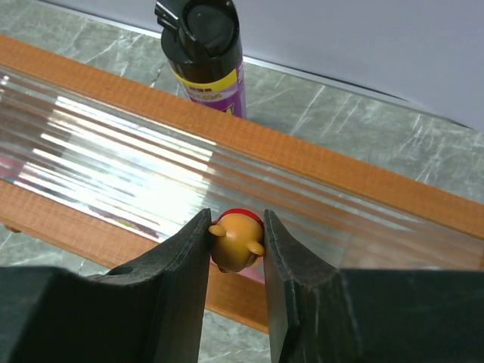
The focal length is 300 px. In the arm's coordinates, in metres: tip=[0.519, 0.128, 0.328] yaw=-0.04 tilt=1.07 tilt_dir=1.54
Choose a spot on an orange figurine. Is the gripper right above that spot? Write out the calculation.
Orange figurine: at (237, 231)
Spot straight below the gripper: (237, 216)
Gap right in the image: about 0.002 m
Gap up in the image: about -0.008 m
Image right, in the arm's axes = (cos(yaw), sin(yaw)) = (cos(-0.04), sin(-0.04)) = (0.999, -0.040)
Image up, in the arm's axes = (-sin(yaw), cos(yaw)) = (0.040, 0.999)
Move = gap right * image right + gap up * image up = 0.002 * (0.999, -0.040) + (-0.008) * (0.040, 0.999) = (0.002, -0.008) m
Target = tip + move = (0.519, 0.128) + (0.002, -0.008) = (0.521, 0.120) m
Distance to move = sqrt(0.002^2 + (-0.008)^2) = 0.008 m
Lined up (within 0.02 m)? 0.008 < 0.02, so yes
